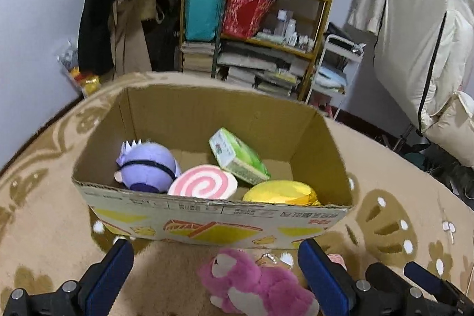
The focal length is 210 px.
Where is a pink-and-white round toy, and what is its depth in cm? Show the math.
Position in the image: (201, 181)
Edges: (176, 178), (237, 184)
Apparent size = √((237 - 176)² + (184 - 178)²) = 61 px
True size ≈ 6.4 cm
Distance from the camera = focal length × true size / apparent size = 210 × 6.4 / 61 = 22.0 cm
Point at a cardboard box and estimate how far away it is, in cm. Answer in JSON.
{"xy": [177, 111], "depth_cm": 25.1}
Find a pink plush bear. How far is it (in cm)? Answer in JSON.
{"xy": [269, 295], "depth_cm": 14.1}
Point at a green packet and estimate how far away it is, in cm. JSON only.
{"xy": [233, 155], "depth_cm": 22.3}
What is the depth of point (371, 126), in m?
1.169
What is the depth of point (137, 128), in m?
0.273
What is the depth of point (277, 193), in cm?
21.1
